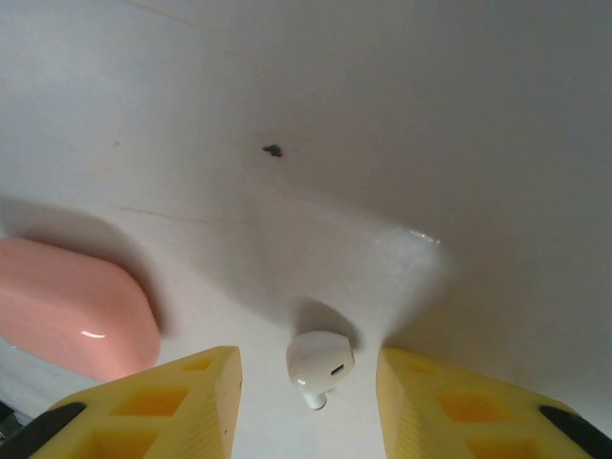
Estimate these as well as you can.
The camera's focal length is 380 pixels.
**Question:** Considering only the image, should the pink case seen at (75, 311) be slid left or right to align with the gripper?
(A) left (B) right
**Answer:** (B) right

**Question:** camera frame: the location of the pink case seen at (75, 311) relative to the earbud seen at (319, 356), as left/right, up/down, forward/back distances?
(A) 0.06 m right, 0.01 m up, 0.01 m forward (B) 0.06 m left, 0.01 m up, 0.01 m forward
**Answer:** (B) 0.06 m left, 0.01 m up, 0.01 m forward

